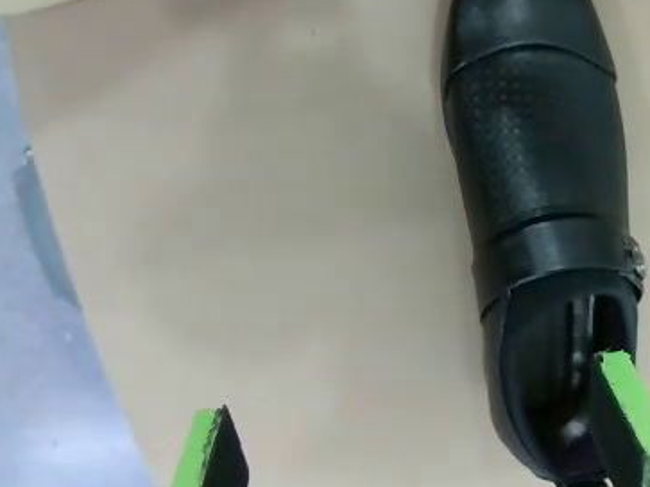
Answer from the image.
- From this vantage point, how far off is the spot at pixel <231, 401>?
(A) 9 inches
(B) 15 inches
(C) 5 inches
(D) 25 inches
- B
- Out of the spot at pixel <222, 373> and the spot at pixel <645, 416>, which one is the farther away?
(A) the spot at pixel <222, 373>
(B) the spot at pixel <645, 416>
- A
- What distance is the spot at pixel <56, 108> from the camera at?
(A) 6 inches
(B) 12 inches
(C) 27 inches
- B
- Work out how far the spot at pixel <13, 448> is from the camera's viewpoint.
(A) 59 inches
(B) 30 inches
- A
